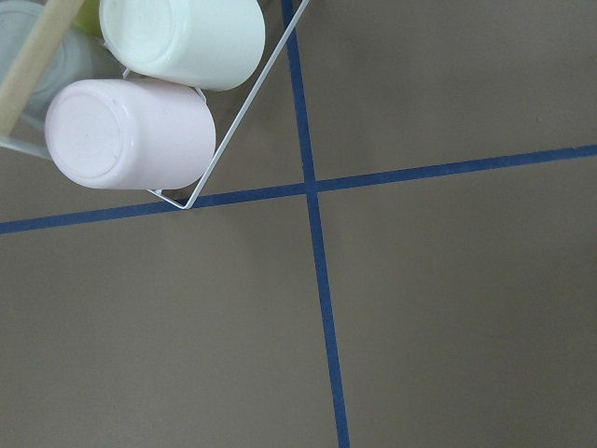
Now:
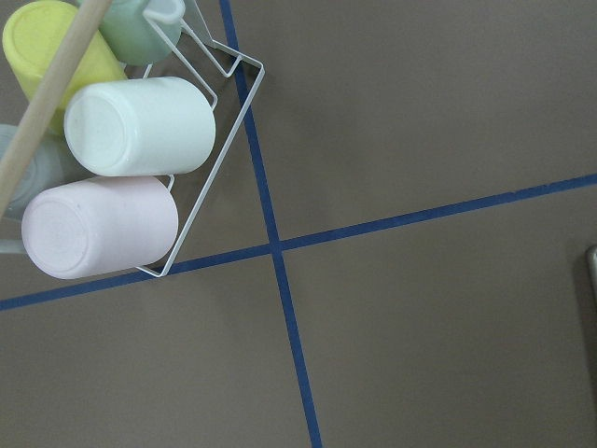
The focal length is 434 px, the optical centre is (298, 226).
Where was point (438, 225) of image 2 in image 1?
[490, 177]
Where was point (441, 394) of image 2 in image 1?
[473, 356]
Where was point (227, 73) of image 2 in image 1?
out of view
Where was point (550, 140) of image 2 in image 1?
out of view
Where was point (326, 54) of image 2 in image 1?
out of view
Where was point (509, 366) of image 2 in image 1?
[548, 333]
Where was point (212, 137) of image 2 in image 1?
[259, 49]
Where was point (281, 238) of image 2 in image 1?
[317, 178]
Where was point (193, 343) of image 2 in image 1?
[215, 283]
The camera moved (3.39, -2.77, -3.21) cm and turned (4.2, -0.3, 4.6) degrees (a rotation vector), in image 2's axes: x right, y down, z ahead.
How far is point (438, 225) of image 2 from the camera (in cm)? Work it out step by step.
In image 1: (490, 177)
Lens distortion: small
Without the rotation = (490, 177) rotated by (-4.2, 0.3, -4.6) degrees = (488, 194)
Disparity in x = 488 − 438 = 50 px
Pixels from centre = 488 − 298 = 190 px
Depth = (focal length × move right − pixels from centre × move ahead) ÷ disparity = (434 × 3.39 − 190 × (-3.21)) ÷ 50 = (1471.26 − (-609.9)) ÷ 50 = 2081.16 ÷ 50 = 41.6 cm
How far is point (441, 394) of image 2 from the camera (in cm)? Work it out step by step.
In image 1: (473, 356)
Lens distortion: small
Without the rotation = (473, 356) rotated by (-4.2, 0.3, -4.6) degrees = (491, 377)
Disparity in x = 491 − 441 = 50 px
Pixels from centre = 491 − 298 = 193 px
Depth = (focal length × move right − pixels from centre × move ahead) ÷ disparity = (434 × 3.39 − 193 × (-3.21)) ÷ 50 = (1471.26 − (-619.53)) ÷ 50 = 2090.79 ÷ 50 = 41.8 cm
